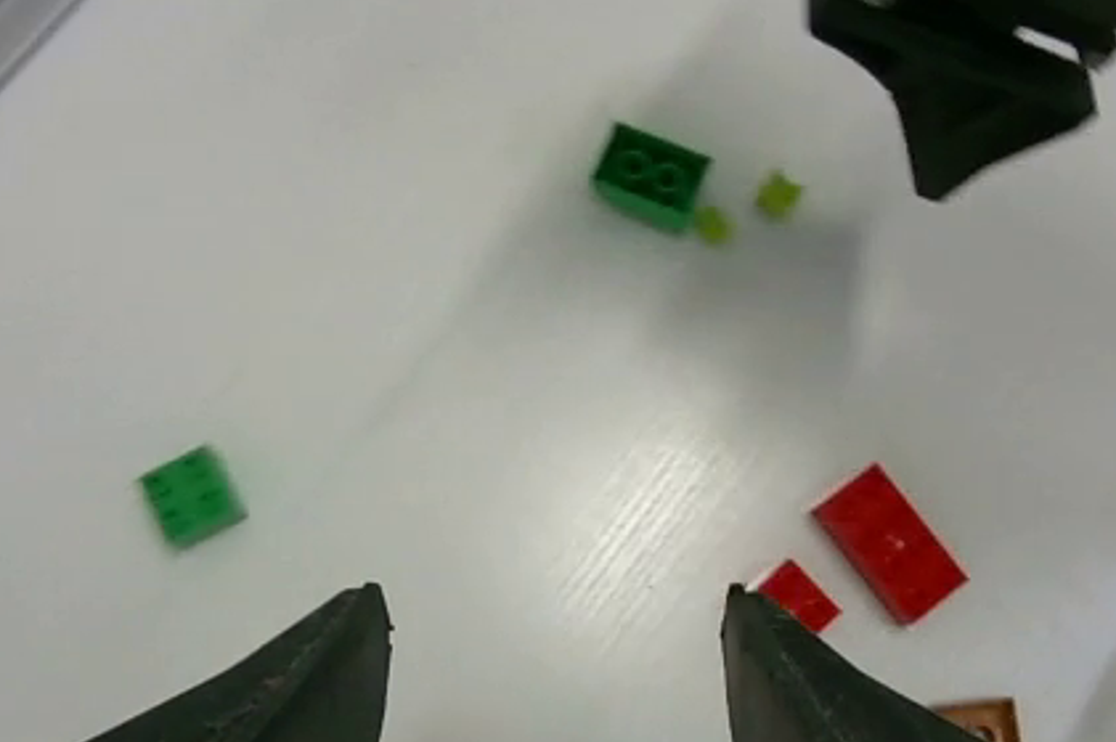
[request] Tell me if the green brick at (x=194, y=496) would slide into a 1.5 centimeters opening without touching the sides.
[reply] No.
